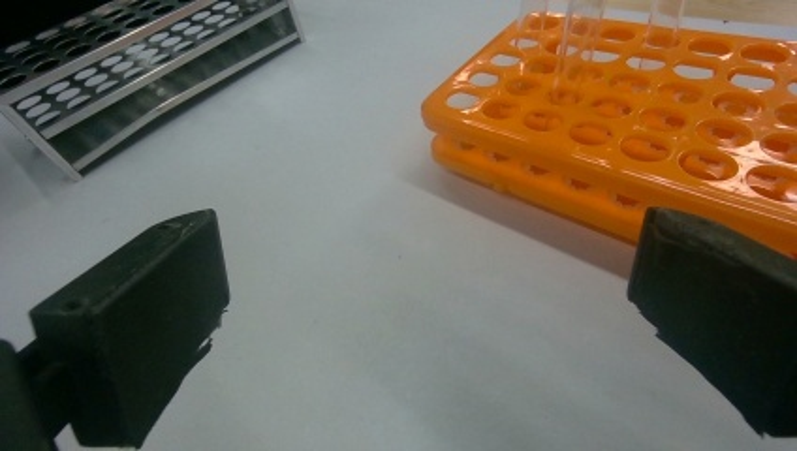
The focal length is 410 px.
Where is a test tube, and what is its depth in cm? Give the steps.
Location: (566, 91)
Opposite edges: (559, 46), (590, 54)
Span in the image = sqrt((590 - 559)^2 + (54 - 46)^2) = 32 px
Actual span: about 1.7 cm
Distance = focal length * actual span / span in the image = 410 * 1.7 / 32 = 21.8 cm
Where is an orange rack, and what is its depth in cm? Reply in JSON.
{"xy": [671, 136], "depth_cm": 16.8}
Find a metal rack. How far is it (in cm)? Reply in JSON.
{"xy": [111, 68], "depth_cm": 32.5}
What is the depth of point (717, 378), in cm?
6.9
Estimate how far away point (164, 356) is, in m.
0.067
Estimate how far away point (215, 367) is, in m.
0.188
